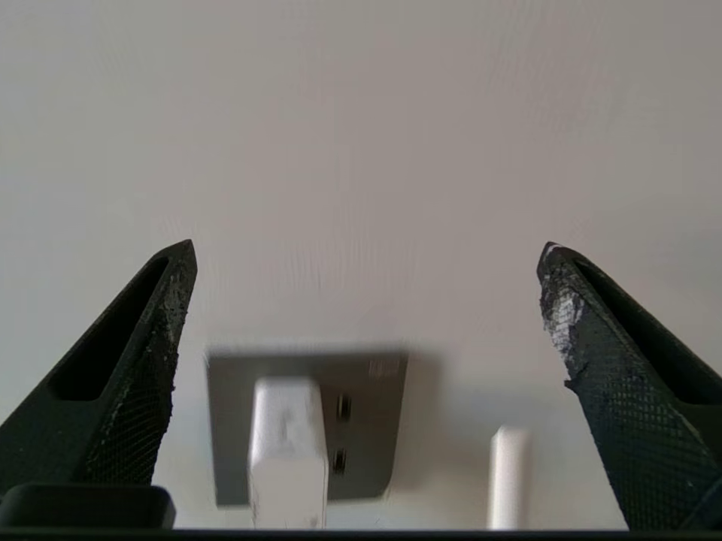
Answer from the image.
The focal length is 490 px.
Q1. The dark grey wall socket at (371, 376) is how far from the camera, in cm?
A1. approx. 23.3 centimeters

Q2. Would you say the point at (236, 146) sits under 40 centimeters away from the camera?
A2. yep

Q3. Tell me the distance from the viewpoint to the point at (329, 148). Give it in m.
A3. approx. 0.198 meters

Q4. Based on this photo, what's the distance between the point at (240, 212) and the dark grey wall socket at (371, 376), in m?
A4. approx. 0.098 meters

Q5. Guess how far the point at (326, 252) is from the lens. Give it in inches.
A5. approx. 8.4 inches

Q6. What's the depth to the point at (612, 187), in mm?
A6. approx. 225 millimeters

